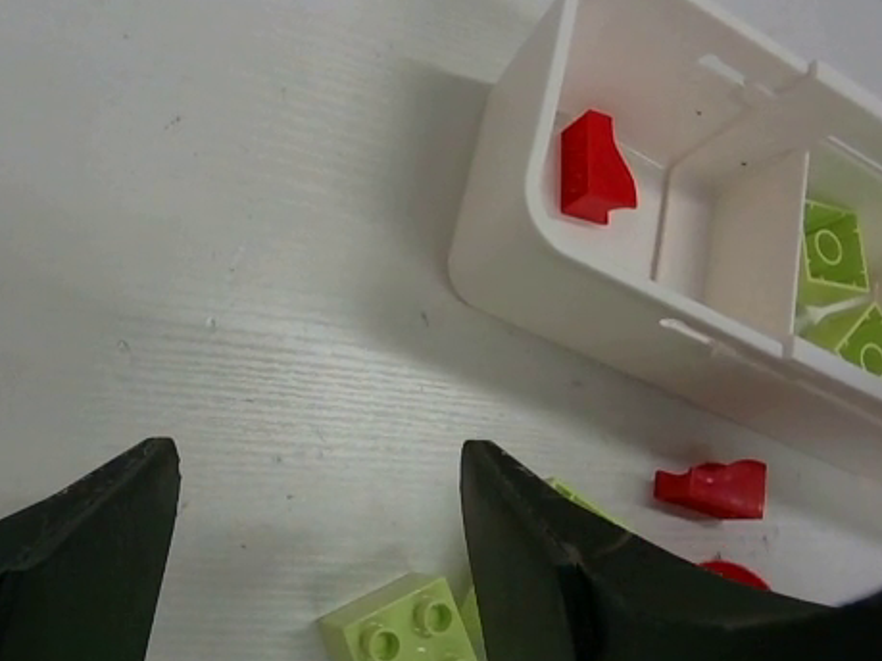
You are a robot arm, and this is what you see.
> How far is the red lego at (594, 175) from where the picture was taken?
245 millimeters
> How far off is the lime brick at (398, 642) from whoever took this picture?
186 millimeters
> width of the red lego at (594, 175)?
22 millimeters
